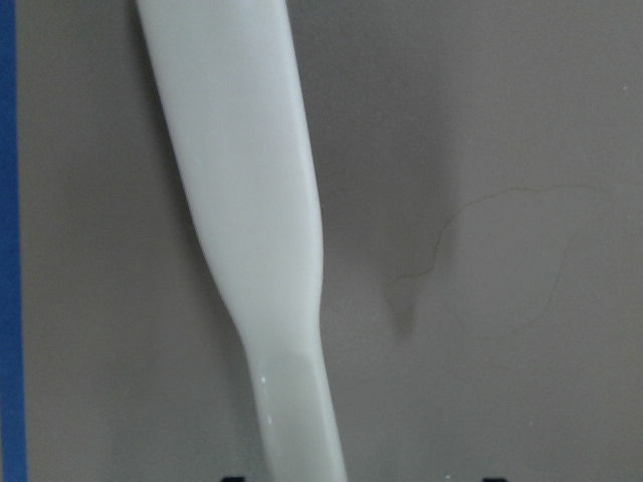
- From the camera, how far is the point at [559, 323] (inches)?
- 8.5 in
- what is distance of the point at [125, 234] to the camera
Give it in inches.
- 7.3 in
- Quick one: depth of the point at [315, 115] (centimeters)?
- 18.3 cm
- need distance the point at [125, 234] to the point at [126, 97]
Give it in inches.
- 2.1 in
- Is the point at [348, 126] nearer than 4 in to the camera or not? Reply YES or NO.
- NO
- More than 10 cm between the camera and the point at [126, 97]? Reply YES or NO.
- YES
